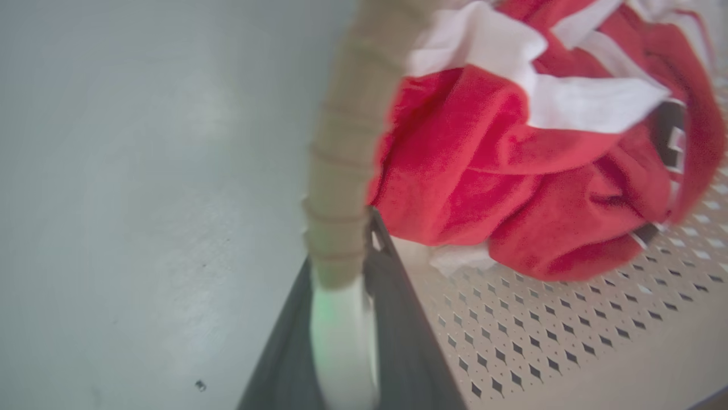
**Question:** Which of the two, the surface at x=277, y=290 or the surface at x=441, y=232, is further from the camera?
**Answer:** I'd go with the surface at x=277, y=290.

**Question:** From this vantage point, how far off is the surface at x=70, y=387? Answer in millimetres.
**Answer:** Close to 193 mm.

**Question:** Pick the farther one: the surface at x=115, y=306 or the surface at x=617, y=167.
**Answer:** The surface at x=115, y=306, I'd say.

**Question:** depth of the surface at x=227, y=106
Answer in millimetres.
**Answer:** It's roughly 191 mm from the lens.

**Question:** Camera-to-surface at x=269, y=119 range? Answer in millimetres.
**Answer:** That's 198 mm.

